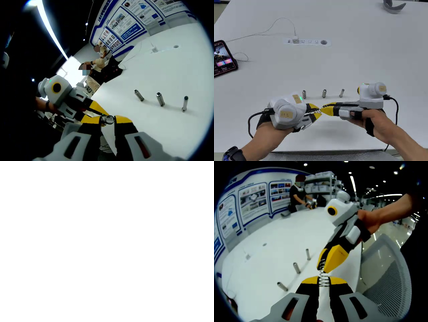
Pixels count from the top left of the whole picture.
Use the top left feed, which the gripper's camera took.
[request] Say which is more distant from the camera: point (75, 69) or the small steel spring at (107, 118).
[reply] Point (75, 69).
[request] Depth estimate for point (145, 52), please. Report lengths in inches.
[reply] About 20.8 in.
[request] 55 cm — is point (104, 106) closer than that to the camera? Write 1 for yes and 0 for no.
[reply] 1
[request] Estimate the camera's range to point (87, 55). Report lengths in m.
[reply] About 4.561 m.
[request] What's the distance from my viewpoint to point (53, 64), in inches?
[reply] About 133.6 in.
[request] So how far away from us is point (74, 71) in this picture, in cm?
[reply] About 420.7 cm.
